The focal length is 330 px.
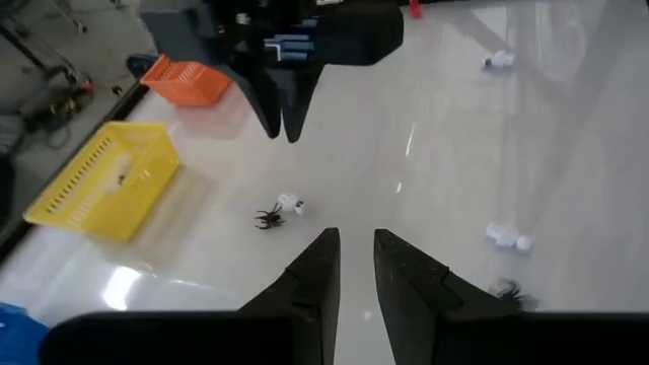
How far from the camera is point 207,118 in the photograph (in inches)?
19.19

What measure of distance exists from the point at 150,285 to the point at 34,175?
252.6 centimetres

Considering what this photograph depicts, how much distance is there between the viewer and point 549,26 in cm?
40.5

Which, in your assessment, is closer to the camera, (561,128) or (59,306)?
(561,128)

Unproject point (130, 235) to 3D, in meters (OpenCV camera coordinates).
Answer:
(-0.231, 0.059, 0.381)

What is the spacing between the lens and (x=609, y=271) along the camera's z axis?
23.7cm

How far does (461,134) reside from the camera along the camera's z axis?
0.34m

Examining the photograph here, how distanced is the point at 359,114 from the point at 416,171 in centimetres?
11.4

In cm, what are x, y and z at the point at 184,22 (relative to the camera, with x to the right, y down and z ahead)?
(-7.3, -8.3, 16.5)

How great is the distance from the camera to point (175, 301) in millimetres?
319

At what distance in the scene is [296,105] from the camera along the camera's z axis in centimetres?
25.1

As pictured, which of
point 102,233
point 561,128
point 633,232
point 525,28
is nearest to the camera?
point 633,232

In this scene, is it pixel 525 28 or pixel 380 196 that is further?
pixel 525 28

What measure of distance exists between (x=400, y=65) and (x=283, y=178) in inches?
8.72

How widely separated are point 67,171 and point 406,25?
499 mm

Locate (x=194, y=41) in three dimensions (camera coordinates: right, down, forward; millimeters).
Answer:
(-71, -77, 173)

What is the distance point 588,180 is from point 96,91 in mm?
3213

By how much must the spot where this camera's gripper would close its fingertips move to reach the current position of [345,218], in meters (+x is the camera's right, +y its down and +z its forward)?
(0.007, 0.013, 0.212)

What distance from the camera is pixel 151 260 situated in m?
0.36

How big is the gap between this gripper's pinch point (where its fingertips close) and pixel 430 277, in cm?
4.0

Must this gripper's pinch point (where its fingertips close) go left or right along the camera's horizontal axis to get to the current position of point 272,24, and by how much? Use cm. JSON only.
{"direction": "left", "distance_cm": 4.5}

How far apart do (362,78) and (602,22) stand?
288 mm

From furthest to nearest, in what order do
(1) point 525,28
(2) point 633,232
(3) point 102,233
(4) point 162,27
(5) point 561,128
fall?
(1) point 525,28 > (3) point 102,233 > (5) point 561,128 > (2) point 633,232 > (4) point 162,27

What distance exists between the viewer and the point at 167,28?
173 millimetres

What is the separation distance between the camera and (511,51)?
1.303 feet

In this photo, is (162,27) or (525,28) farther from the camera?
(525,28)

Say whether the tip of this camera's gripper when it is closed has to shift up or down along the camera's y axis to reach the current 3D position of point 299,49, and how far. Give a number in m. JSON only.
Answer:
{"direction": "up", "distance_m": 0.110}
